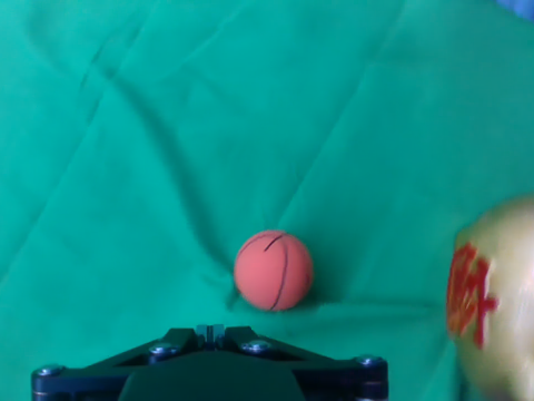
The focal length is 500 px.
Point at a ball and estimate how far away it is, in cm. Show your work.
Location: (274, 273)
Endpoints: (273, 231), (273, 310)
Apparent size = 310 - 231 = 79 px
True size ≈ 5.9 cm
Depth = focal length · true size / apparent size = 500 · 5.9 / 79 = 37.3 cm
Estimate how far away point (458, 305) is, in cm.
35.7
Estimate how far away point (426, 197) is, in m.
0.41
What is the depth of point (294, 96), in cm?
41.8
